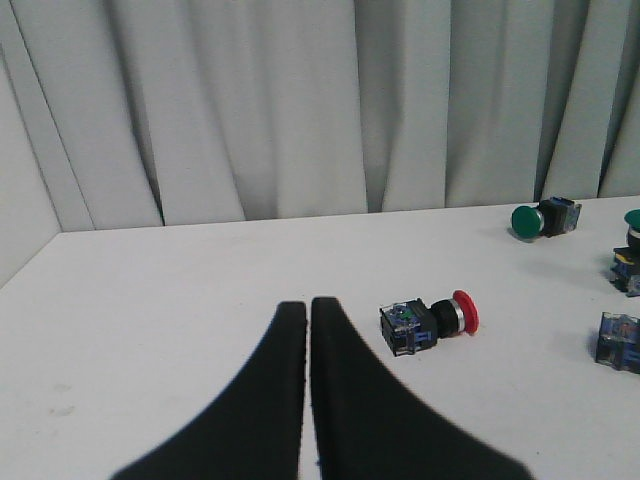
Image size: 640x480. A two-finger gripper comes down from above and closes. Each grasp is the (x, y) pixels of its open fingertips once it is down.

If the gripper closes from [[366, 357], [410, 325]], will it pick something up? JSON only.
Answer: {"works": false, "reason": "finger_hits_object"}

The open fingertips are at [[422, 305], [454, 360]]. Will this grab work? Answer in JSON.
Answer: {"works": true}

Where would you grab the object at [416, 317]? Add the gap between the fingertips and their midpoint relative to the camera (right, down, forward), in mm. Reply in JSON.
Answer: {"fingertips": [[378, 323], [481, 332]], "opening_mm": 90, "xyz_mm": [96, 98, 439]}

